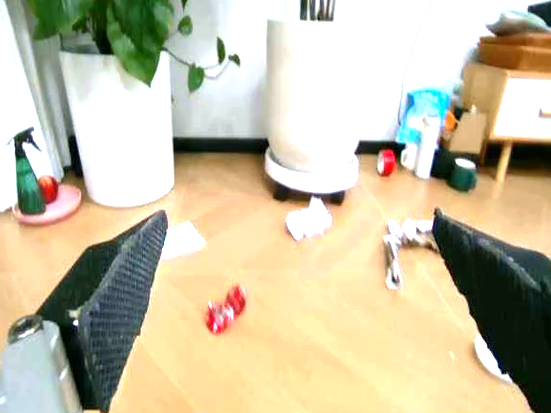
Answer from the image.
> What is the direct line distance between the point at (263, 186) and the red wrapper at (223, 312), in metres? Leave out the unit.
0.685
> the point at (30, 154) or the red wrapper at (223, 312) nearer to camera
red wrapper at (223, 312)
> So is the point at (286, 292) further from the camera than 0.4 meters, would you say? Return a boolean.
True
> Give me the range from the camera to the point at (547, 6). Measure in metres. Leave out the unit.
1.357
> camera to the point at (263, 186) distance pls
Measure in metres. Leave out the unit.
1.355
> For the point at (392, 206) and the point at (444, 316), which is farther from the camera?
point at (392, 206)
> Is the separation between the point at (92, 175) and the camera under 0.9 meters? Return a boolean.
False
